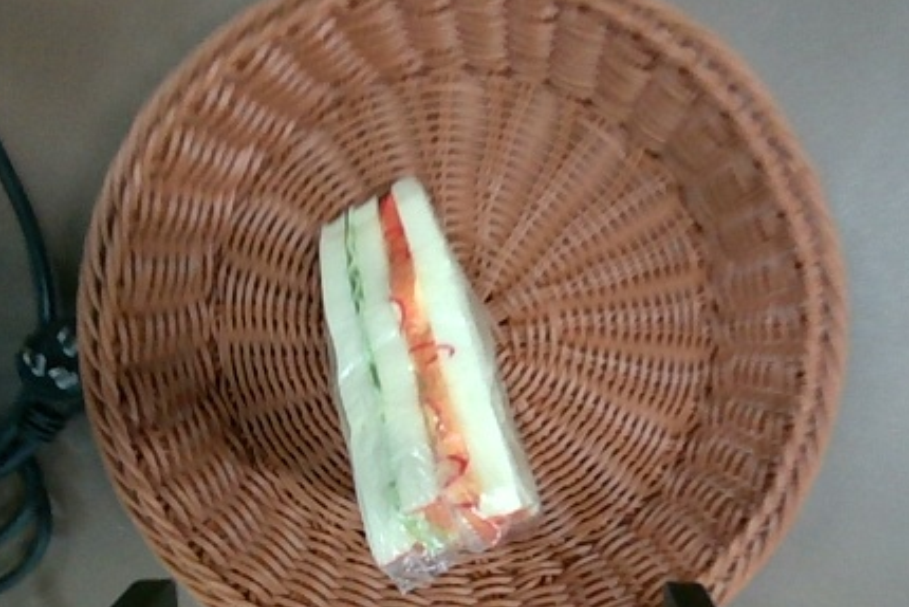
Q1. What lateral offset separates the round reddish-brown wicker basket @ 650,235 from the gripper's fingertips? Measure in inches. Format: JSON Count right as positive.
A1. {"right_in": 3.2}

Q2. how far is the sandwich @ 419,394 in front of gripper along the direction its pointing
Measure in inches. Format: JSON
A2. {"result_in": 4.3}

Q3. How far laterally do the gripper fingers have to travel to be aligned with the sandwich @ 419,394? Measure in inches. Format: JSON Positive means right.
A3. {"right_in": -0.4}

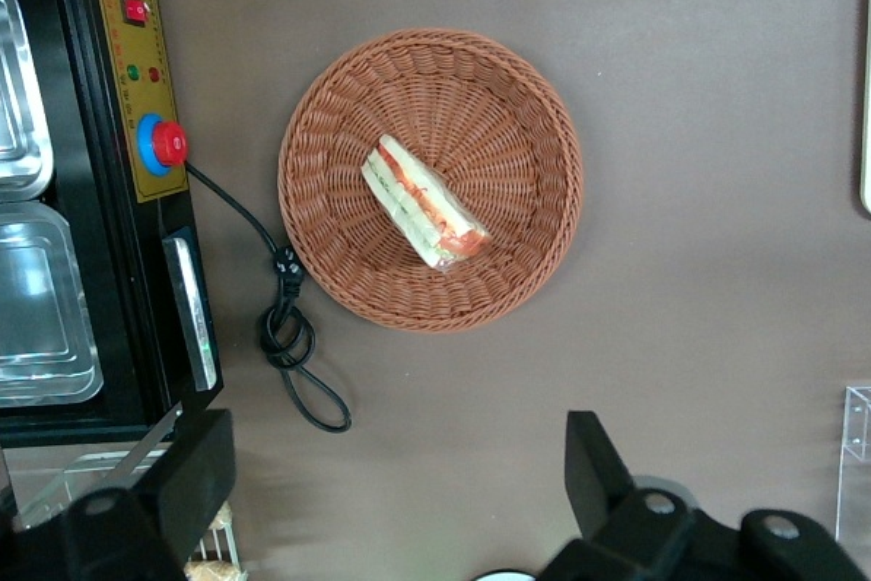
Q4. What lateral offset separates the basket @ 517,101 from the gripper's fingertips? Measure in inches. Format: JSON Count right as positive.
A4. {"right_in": 3.3}

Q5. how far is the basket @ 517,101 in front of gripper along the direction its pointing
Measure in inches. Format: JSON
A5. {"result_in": 16.1}

